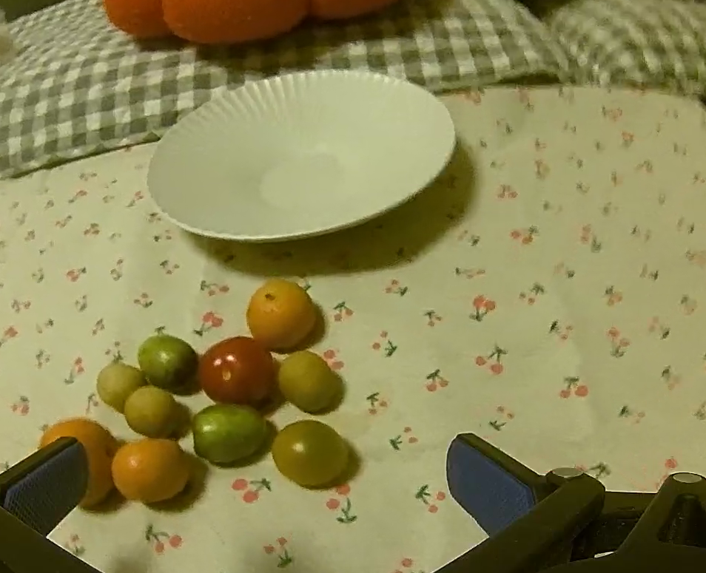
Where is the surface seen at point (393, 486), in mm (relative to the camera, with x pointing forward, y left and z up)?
(225, -19, -85)

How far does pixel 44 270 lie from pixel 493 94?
0.38 meters

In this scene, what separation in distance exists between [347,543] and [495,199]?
0.784 feet

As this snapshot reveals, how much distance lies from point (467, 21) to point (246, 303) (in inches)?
13.83

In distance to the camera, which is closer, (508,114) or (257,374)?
(257,374)

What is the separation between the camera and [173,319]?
12.18 inches

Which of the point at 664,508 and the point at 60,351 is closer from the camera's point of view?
the point at 664,508

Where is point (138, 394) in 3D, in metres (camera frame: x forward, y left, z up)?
(0.249, 0.102, -0.052)

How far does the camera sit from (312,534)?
0.21 meters

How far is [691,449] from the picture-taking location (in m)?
0.21

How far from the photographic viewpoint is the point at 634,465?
21.6 cm

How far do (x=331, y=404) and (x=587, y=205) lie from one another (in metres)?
0.22

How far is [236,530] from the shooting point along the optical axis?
217 mm

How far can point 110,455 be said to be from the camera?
22.4 cm

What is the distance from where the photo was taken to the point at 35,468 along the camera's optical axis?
0.09 m

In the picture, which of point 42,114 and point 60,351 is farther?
point 42,114

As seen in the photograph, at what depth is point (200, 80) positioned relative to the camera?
1.490 ft
